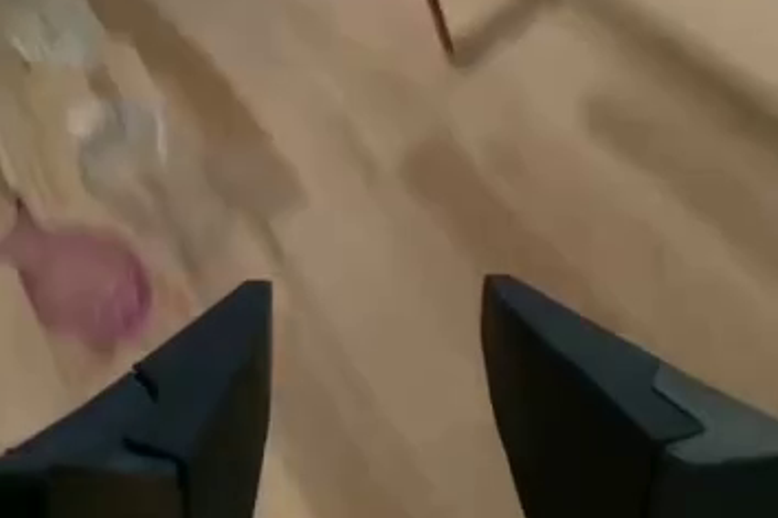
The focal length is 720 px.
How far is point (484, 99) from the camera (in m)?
0.404
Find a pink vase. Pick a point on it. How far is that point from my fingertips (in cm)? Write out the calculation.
Where the fingertips would meet: pixel (381, 307), depth ≈ 10.9 cm
Pink vase: pixel (82, 271), depth ≈ 36.9 cm
Forward = object depth − fingertip depth = 36.9 − 10.9 = 26.0 cm
Right of the fingertips ≈ -13.0 cm
Down from the fingertips ≈ 2.6 cm
Distance = √(forward² + right² + down²) = √(26.0² + (-13.0)² + 2.6²) = 29.2 cm
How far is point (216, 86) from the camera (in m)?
0.489
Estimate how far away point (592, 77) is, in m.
0.386
